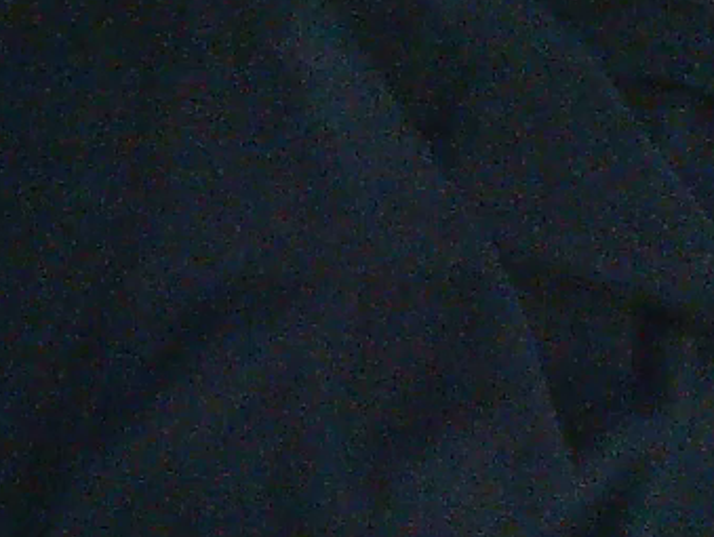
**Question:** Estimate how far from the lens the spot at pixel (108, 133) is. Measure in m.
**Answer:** 0.167 m

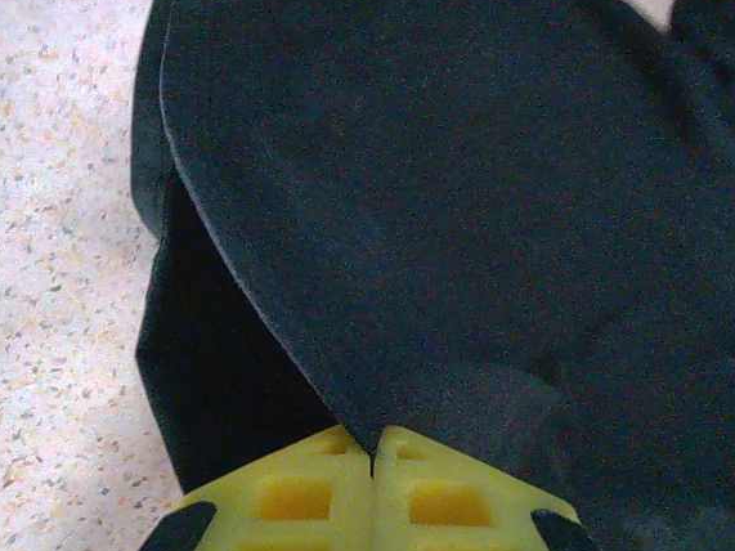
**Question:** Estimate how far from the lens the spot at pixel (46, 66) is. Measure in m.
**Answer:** 0.227 m

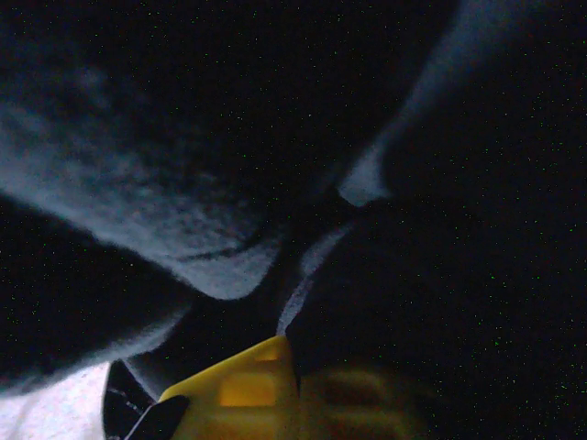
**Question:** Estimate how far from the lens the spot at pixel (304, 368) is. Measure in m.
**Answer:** 0.073 m

